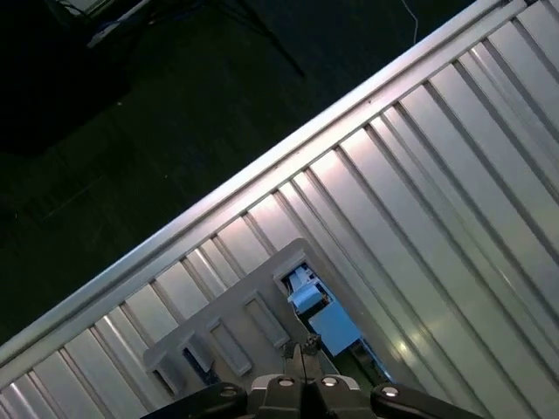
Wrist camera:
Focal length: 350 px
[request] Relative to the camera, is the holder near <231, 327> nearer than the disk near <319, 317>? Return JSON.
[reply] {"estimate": false}
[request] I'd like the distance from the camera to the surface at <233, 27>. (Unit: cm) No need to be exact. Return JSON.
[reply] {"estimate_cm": 120}
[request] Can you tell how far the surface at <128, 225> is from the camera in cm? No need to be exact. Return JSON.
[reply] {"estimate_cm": 117}
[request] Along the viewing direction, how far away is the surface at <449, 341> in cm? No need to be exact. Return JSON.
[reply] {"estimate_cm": 36}
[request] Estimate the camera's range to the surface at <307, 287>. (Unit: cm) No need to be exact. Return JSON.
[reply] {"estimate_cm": 21}
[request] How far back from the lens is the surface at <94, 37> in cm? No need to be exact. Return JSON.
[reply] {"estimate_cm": 96}
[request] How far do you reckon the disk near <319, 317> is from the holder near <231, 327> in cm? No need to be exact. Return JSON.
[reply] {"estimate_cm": 17}
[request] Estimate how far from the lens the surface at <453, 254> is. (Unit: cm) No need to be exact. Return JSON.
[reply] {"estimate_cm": 36}
